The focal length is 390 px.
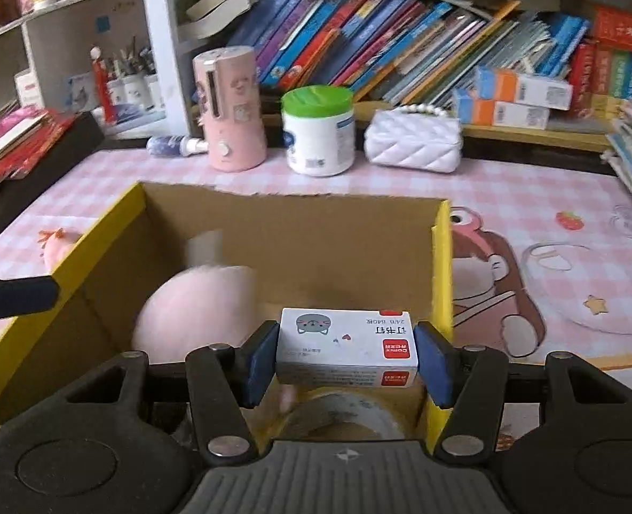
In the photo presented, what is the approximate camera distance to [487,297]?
331 millimetres

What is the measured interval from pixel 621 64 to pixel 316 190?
1.842 feet

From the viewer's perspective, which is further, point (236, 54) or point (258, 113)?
point (258, 113)

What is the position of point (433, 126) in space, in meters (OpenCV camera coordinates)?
(0.149, -0.167, 0.478)

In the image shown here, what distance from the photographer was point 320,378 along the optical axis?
0.426 feet

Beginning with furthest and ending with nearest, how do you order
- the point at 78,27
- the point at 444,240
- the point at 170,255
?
the point at 78,27 → the point at 170,255 → the point at 444,240

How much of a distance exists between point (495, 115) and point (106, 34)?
0.915 meters

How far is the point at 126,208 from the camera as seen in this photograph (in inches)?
11.03

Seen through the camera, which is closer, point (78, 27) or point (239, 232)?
point (239, 232)

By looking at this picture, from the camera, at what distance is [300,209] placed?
0.272 m

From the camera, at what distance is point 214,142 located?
1.694ft

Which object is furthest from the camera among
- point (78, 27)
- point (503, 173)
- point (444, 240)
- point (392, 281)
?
point (78, 27)

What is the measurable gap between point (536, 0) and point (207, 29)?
1.717ft

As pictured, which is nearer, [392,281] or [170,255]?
[392,281]

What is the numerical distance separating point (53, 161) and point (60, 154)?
0.021 meters

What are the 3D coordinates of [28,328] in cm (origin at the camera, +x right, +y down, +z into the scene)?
(-17.5, 4.5, 19.3)

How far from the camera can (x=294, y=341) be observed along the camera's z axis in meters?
0.134

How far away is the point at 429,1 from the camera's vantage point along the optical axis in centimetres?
47.7

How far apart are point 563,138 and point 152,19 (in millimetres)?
646

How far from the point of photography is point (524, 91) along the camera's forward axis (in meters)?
0.479

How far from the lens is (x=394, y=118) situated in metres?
0.500

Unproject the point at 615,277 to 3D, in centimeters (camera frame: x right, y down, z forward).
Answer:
(30.5, 2.6, 32.6)

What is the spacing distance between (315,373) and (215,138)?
0.450m
